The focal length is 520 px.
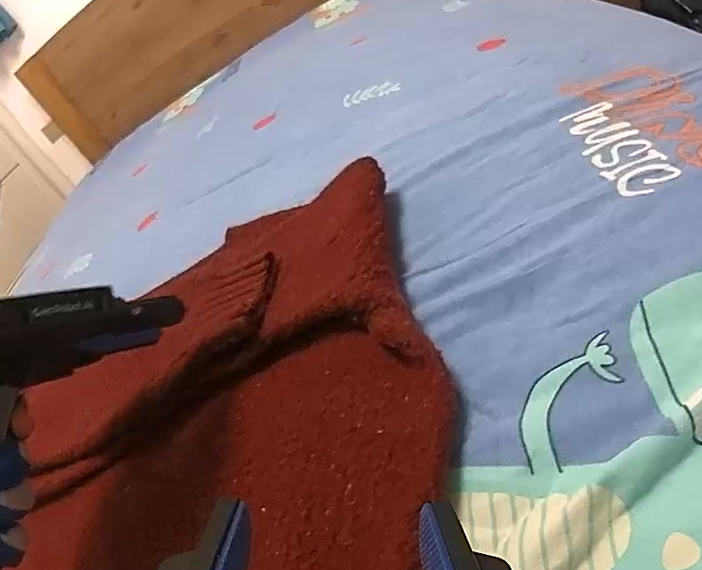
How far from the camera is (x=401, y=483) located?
0.21 metres

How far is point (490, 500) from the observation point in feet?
0.67

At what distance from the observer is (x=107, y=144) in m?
1.84

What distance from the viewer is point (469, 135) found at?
43.2 cm

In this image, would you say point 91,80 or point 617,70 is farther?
point 91,80

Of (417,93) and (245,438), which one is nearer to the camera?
(245,438)

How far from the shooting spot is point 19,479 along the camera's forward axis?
0.20 metres

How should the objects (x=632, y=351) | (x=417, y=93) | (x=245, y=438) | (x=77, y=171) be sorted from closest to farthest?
(x=632, y=351), (x=245, y=438), (x=417, y=93), (x=77, y=171)

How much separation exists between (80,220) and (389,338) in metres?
1.06

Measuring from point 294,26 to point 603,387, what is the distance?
1555 millimetres

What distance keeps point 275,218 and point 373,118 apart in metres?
0.19

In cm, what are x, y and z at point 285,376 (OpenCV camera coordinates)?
(-3.9, 5.4, 30.8)

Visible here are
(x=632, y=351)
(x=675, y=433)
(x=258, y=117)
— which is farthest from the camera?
(x=258, y=117)

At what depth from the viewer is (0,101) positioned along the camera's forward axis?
175.1cm

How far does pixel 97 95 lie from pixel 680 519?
6.764 feet

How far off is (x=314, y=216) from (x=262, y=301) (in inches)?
3.49

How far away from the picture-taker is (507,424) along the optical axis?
226 mm

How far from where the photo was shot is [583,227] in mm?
291

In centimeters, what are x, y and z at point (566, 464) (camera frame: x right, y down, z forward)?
(9.1, 7.2, 19.8)

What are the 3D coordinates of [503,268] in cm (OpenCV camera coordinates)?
(8.9, -1.1, 30.1)

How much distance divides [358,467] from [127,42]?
6.116ft

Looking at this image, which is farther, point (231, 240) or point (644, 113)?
point (231, 240)

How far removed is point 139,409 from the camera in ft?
1.10
